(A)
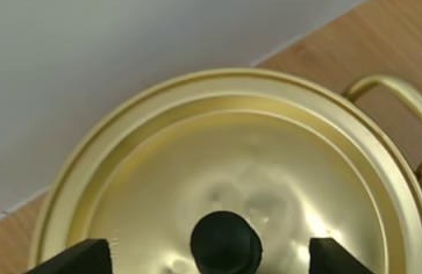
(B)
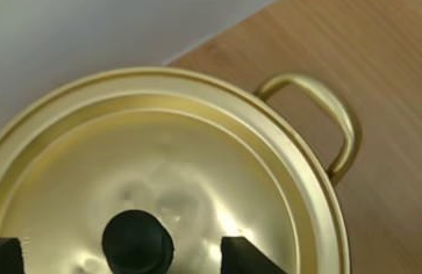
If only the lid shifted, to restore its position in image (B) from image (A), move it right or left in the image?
left

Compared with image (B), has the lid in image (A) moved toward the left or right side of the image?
right

